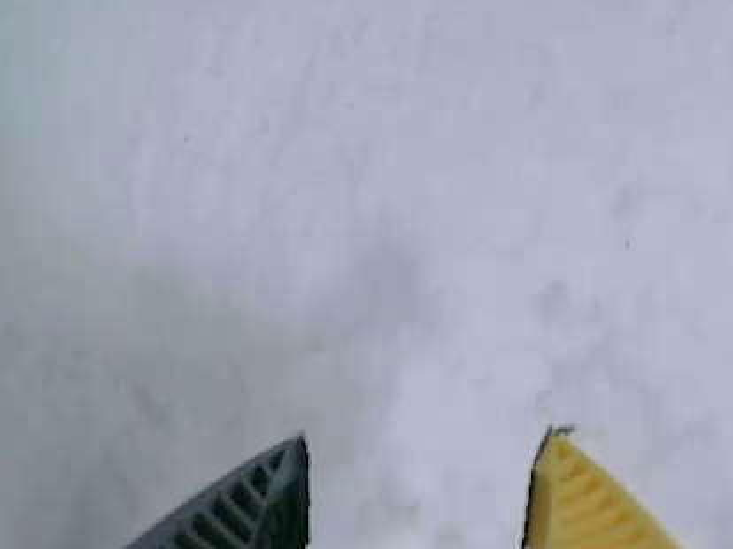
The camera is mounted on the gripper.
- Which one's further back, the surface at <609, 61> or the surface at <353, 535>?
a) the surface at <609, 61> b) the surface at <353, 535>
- a) the surface at <609, 61>
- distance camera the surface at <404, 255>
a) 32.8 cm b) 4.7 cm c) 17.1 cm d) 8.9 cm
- c) 17.1 cm
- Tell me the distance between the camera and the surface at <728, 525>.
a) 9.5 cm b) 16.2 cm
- b) 16.2 cm
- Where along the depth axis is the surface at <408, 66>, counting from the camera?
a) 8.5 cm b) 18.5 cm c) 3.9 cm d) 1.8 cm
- b) 18.5 cm
